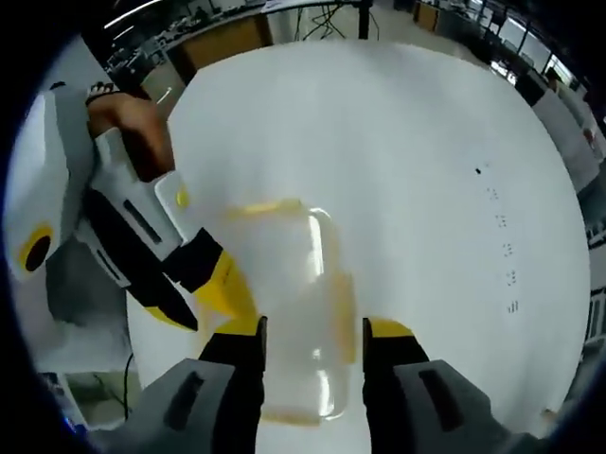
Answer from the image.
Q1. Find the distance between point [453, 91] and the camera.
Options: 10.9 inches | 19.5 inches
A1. 10.9 inches

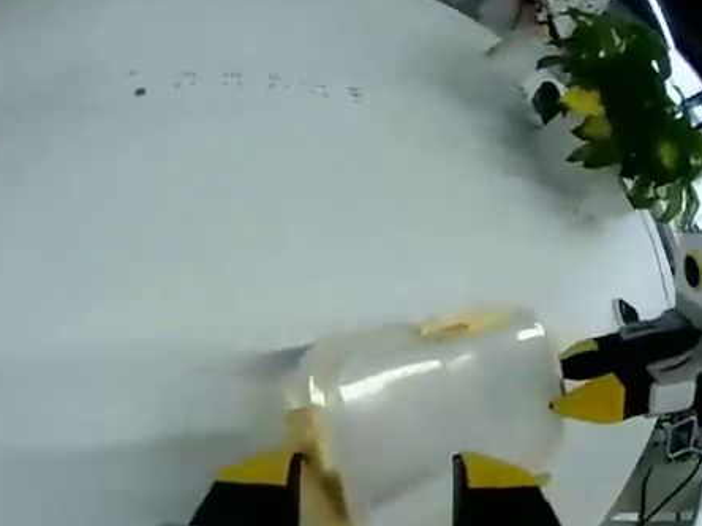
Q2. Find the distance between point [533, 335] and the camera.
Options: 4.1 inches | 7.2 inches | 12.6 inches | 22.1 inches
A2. 7.2 inches

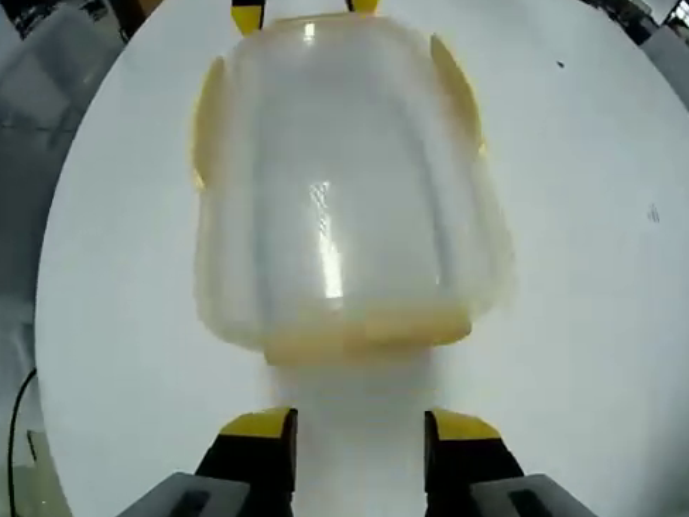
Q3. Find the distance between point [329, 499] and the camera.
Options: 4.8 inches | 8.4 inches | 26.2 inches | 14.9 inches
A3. 4.8 inches

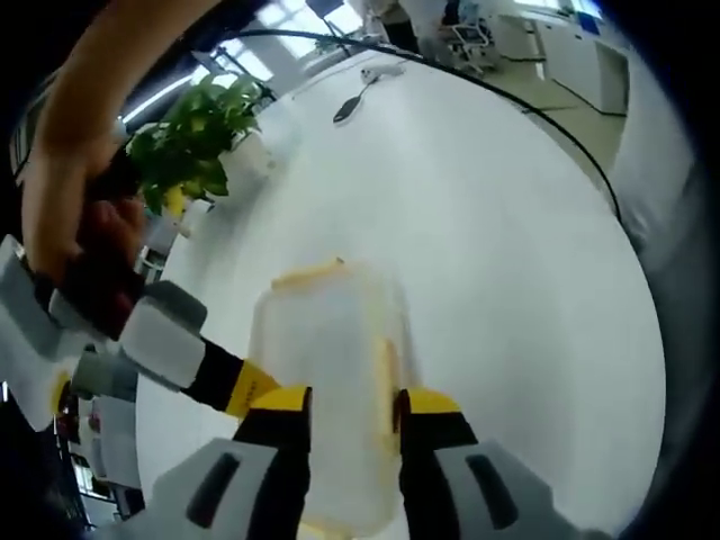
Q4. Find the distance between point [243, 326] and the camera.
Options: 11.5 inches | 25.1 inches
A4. 11.5 inches

